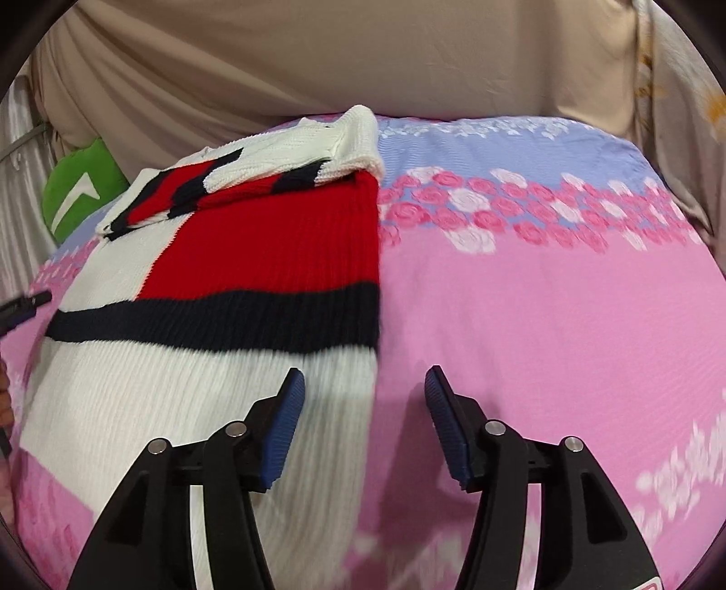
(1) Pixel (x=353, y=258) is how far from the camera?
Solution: Around 176 millimetres.
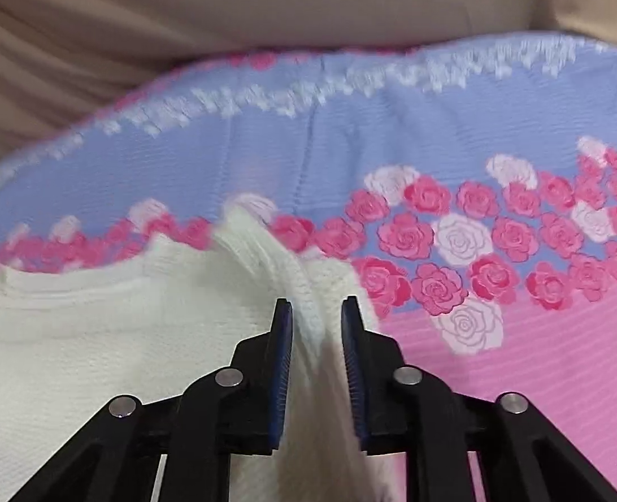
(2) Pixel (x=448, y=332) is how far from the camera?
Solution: Around 164 millimetres.
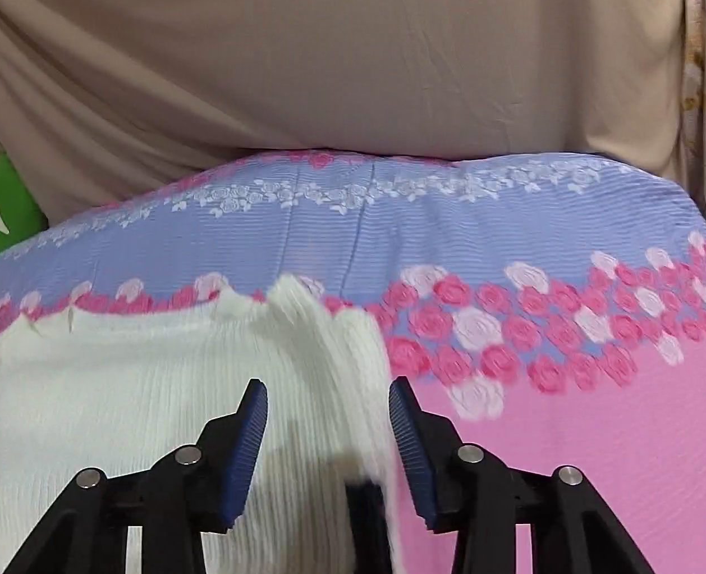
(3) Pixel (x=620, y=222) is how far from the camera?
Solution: Around 309 millimetres.
